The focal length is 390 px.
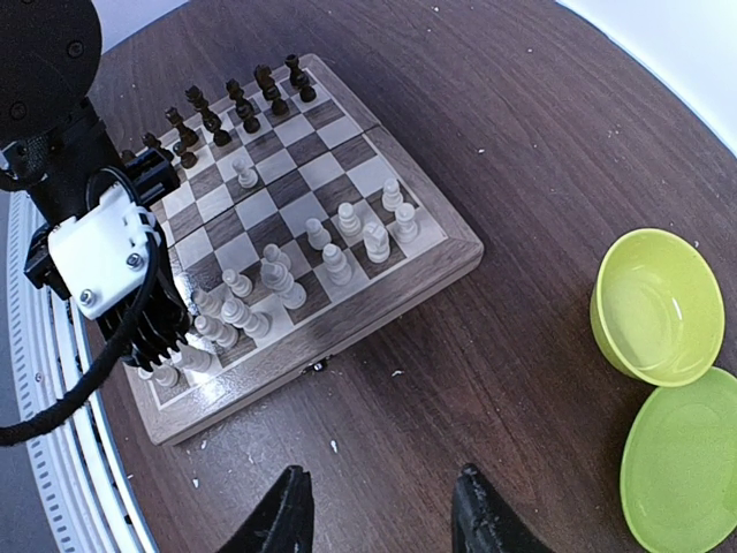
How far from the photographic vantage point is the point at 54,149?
0.451ft

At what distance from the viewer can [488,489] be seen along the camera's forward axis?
0.08m

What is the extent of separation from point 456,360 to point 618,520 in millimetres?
181

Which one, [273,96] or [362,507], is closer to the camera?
[362,507]

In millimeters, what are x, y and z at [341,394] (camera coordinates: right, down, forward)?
(-23, 86, 268)

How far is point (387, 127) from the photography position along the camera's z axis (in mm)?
352

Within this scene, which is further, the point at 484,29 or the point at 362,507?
the point at 484,29

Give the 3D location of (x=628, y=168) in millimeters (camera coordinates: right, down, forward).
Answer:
(243, -100, 311)

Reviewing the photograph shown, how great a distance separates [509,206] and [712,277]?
0.18 metres

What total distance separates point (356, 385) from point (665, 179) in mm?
346

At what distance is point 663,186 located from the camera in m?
0.30

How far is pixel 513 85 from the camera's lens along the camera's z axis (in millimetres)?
361

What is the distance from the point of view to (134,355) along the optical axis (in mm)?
135

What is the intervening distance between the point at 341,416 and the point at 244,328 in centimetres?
9.1

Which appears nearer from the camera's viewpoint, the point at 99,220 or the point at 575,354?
the point at 99,220

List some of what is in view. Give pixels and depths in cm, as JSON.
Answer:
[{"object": "green bowl", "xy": [656, 305], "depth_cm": 25.2}]

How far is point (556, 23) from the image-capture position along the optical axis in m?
0.40

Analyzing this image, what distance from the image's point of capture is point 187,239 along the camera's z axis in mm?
301
